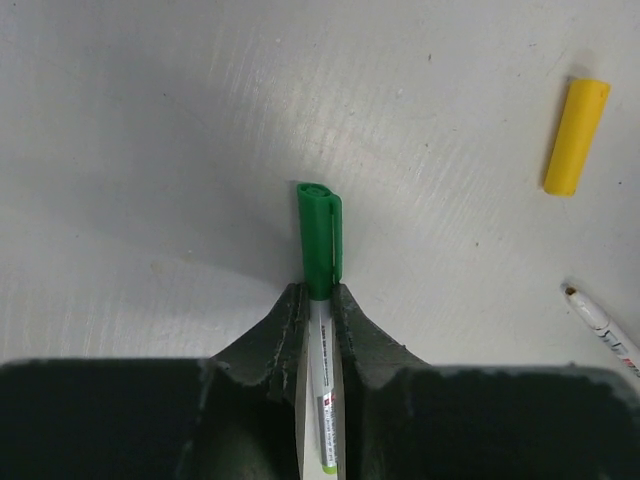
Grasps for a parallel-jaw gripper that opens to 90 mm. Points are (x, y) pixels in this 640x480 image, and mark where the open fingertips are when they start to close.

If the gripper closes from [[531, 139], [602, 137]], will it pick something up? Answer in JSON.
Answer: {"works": true}

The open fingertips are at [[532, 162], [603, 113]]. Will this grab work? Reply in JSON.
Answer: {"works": false, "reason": "slips"}

